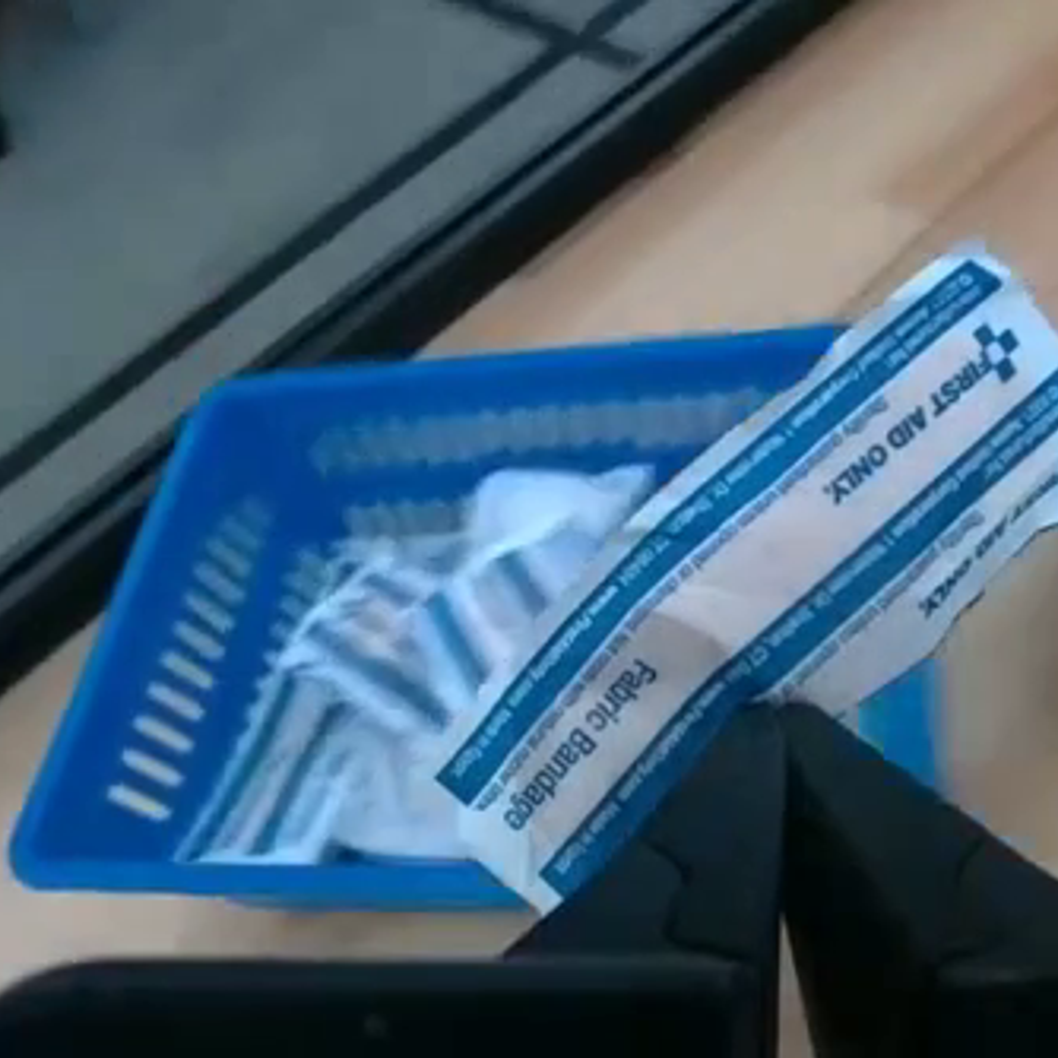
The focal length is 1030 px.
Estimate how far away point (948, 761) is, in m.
0.213
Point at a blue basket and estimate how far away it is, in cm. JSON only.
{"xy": [334, 454], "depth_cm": 22.4}
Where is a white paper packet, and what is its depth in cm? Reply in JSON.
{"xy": [790, 574], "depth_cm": 11.0}
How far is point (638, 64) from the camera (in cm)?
34.8
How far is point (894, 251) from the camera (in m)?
0.299
